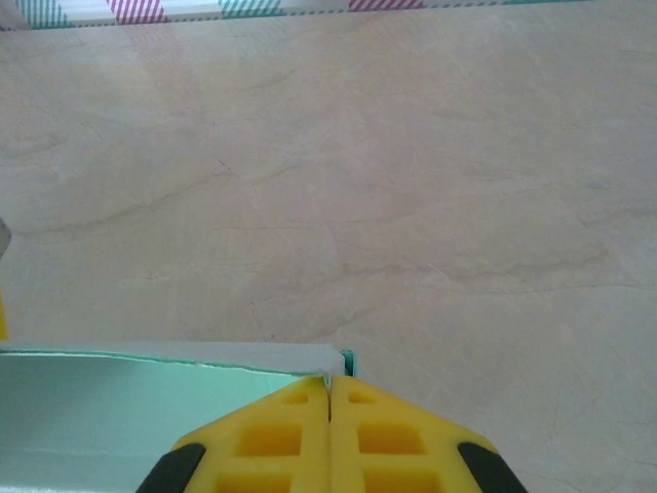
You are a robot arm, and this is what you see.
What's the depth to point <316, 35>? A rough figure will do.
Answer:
44 centimetres
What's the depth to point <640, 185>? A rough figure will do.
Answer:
26 centimetres
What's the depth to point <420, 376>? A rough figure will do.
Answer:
21 centimetres
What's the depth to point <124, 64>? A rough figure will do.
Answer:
48 centimetres
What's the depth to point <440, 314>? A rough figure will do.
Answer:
23 centimetres
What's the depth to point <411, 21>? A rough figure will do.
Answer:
43 centimetres
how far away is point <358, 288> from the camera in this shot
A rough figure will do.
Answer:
25 centimetres
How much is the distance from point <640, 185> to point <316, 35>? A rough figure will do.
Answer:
34 centimetres
